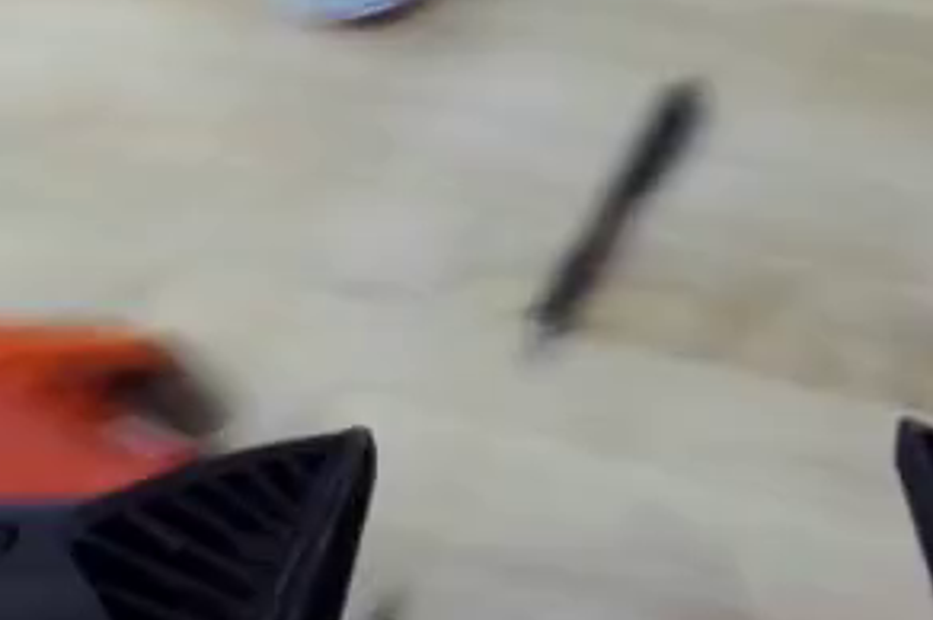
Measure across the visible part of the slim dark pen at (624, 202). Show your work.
Physical span ≈ 13.1 cm
Edges: (540, 341), (696, 84)
Span in pixels = √((696 - 540)² + (341 - 84)²) = 301 px
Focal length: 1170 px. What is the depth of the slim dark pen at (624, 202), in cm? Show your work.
Depth = focal length × physical span / span in pixels = 1170 × 13.1 / 301 = 50.9 cm
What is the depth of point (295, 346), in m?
0.479
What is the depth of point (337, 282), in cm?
48.9
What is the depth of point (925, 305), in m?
0.453
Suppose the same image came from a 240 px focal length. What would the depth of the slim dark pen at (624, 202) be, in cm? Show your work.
Depth = focal length × physical span / span in pixels = 240 × 13.1 / 301 = 10.4 cm
